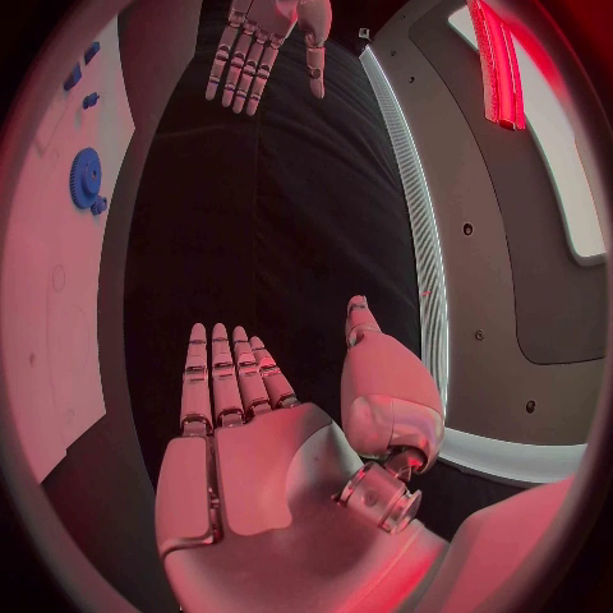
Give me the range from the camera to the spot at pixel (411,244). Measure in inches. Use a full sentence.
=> From the viewpoint of this photo, the spot at pixel (411,244) is 52.6 inches away.
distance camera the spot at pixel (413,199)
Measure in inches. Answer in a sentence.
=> The distance from the camera to the spot at pixel (413,199) comes out to 53.9 inches.
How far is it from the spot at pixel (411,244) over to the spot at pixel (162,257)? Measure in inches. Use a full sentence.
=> The Euclidean distance from the spot at pixel (411,244) to the spot at pixel (162,257) measures 68.6 inches.
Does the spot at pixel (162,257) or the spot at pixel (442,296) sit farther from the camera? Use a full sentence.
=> Checking the spot at pixel (162,257) against the spot at pixel (442,296), the farther from the camera turns out to be the spot at pixel (442,296).
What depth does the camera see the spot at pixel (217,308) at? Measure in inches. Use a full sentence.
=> The spot at pixel (217,308) lies at roughly 23.1 inches from the camera.
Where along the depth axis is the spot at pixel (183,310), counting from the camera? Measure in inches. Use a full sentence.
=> Measured from the camera, the spot at pixel (183,310) is 20.9 inches away.
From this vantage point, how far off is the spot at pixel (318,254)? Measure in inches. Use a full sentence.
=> Judging by eye, the spot at pixel (318,254) is 32.2 inches from the camera.
